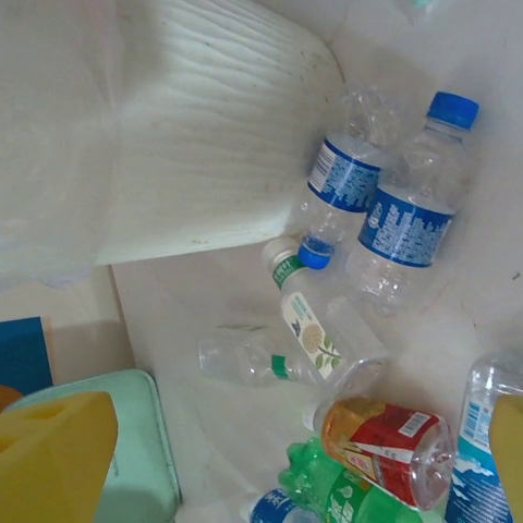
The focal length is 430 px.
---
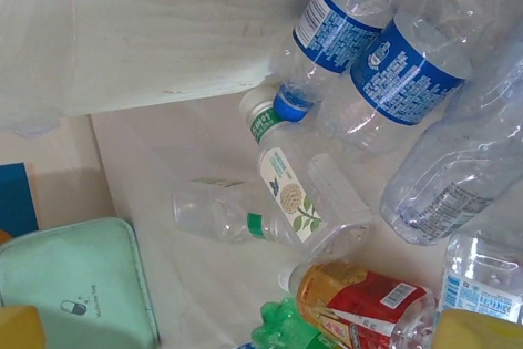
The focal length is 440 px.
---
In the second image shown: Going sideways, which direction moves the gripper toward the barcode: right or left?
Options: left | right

right

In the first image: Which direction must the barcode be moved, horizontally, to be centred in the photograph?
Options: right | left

left

